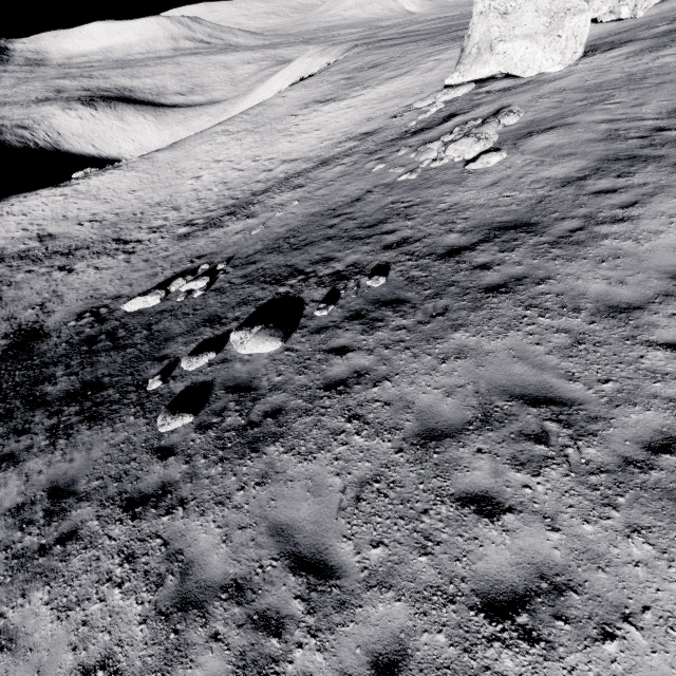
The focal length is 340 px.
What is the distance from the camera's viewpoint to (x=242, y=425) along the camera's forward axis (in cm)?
676

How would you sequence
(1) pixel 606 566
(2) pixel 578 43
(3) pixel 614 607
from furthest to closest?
(2) pixel 578 43, (1) pixel 606 566, (3) pixel 614 607

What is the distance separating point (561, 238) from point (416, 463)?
6711mm

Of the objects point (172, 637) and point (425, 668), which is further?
point (172, 637)

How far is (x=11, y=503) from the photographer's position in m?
7.26

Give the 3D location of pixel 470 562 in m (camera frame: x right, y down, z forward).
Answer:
(1.55, 2.62, 3.94)

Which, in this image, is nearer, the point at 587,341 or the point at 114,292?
the point at 587,341

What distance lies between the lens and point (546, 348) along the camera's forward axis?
5891 millimetres

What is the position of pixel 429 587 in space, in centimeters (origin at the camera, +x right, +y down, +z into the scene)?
(105, 287, 388)

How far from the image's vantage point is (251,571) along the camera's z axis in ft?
15.0

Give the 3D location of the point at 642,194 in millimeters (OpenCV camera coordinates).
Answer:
(7480, -3513, 8297)

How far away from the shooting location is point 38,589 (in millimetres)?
5402

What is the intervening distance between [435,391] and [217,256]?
47.9 feet

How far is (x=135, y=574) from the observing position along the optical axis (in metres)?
5.04

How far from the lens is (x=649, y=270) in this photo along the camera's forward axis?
21.3 feet

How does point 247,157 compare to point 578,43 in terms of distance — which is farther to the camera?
point 247,157

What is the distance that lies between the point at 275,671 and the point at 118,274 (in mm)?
22589

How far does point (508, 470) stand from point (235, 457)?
14.7 feet

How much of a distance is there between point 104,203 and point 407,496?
135ft

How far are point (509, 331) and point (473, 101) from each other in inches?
785

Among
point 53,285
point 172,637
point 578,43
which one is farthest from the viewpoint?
point 53,285

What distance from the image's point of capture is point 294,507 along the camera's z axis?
16.7ft

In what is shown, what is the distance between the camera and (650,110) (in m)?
11.7
